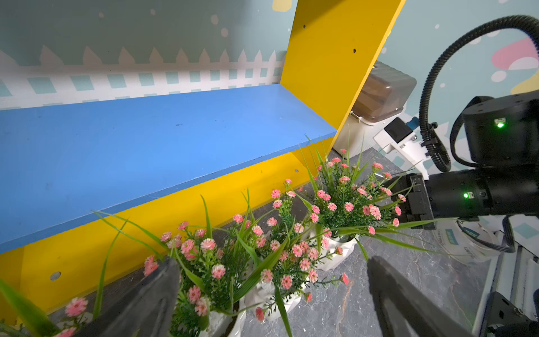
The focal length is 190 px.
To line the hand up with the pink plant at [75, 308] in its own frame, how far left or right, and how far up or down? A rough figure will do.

14 cm to the left, 6 cm down.

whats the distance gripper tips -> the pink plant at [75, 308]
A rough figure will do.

15 cm.

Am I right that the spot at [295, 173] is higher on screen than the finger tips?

Yes.

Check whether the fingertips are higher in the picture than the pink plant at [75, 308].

Yes.

